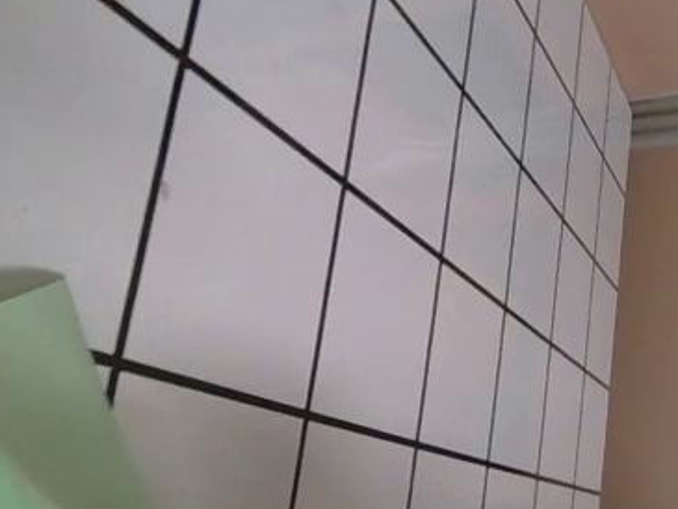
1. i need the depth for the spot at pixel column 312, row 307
around 0.296 m
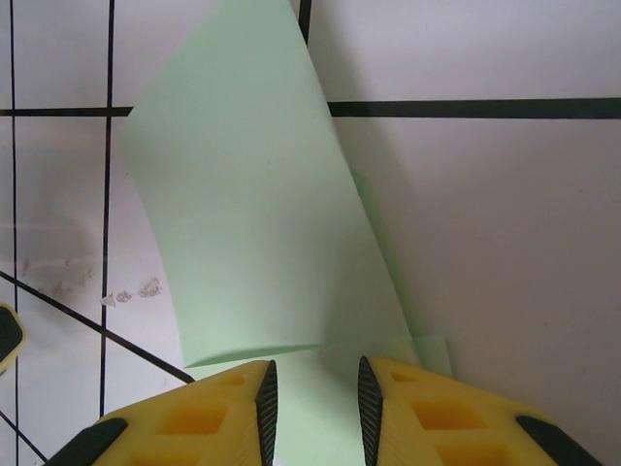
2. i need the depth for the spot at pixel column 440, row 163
around 0.090 m
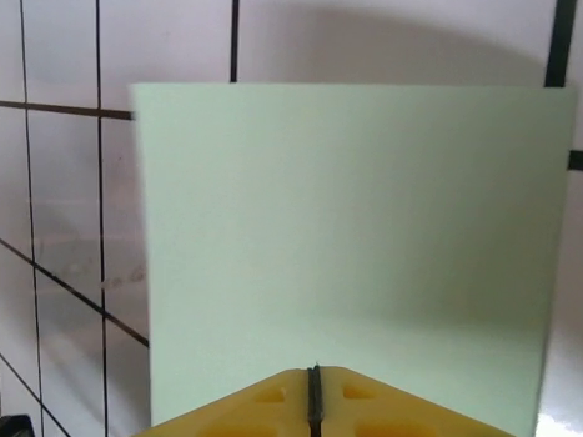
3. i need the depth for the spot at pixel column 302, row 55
around 0.140 m
